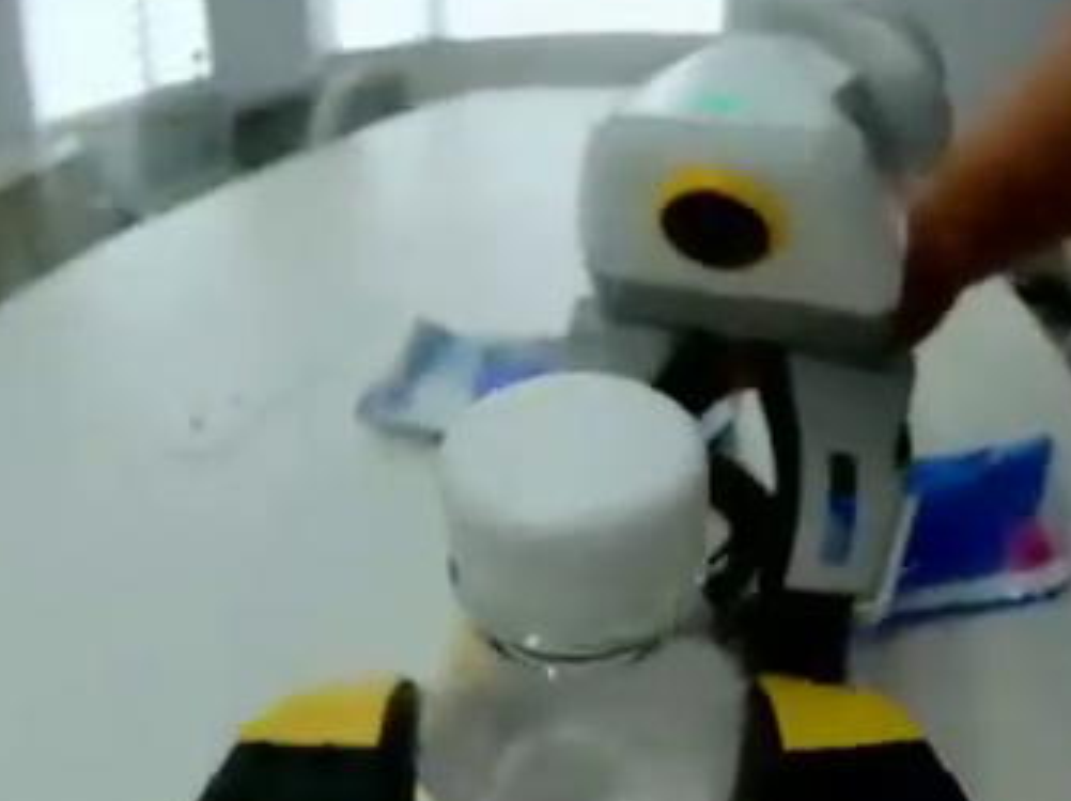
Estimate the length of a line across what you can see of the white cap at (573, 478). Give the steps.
Actual span ≈ 4.0 cm
Edge pixels: (565, 372), (589, 656)
Apparent span = √((589 - 565)² + (656 - 372)²) = 285 px
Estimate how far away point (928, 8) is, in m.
1.889
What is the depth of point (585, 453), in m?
0.085
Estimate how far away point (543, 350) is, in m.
0.448
